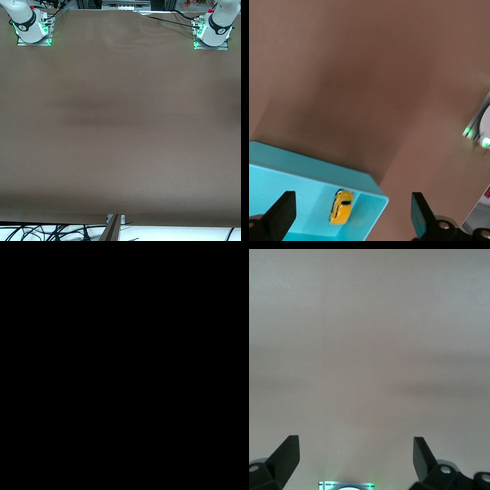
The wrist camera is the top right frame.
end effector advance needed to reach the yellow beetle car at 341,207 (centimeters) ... 30.8
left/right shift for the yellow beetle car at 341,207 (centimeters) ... left 5.4
